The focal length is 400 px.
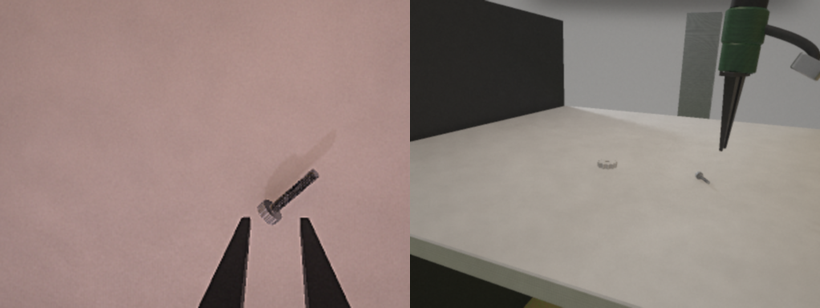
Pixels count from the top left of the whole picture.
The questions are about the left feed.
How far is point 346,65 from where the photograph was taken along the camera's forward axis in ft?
0.602

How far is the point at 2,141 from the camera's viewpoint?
0.236 metres

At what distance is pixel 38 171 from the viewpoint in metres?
0.242

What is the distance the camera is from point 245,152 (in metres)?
0.214

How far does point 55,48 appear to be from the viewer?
203mm

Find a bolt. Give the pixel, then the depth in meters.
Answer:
[272,208], 0.217 meters

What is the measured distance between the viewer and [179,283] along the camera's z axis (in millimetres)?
267

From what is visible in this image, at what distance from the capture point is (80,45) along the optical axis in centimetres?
20.0
